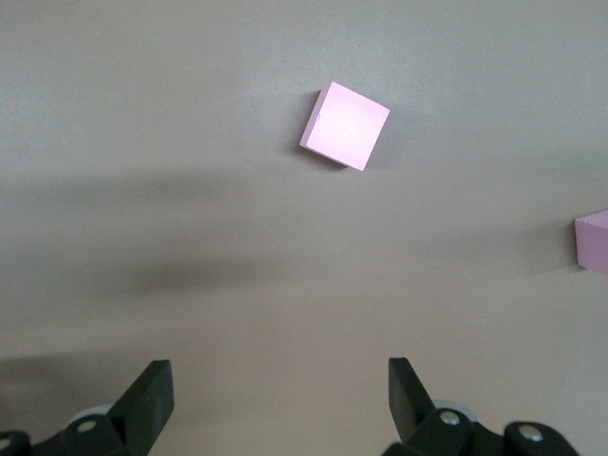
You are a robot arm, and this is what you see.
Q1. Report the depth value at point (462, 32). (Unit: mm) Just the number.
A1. 377

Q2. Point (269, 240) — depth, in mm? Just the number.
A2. 407

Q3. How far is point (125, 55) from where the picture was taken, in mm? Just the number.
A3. 348

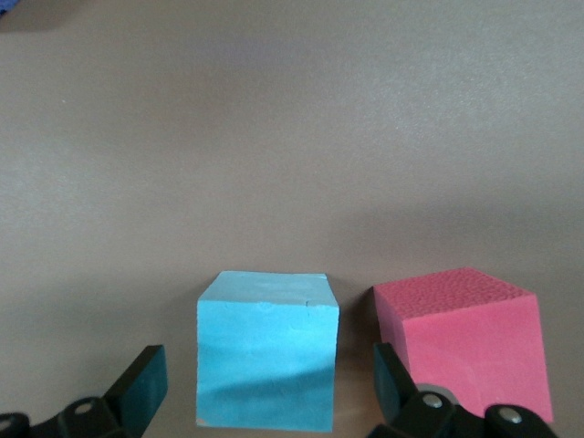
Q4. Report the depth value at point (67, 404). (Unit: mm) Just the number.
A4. 215

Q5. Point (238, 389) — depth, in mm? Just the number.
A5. 154

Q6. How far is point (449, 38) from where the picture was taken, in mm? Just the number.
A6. 200

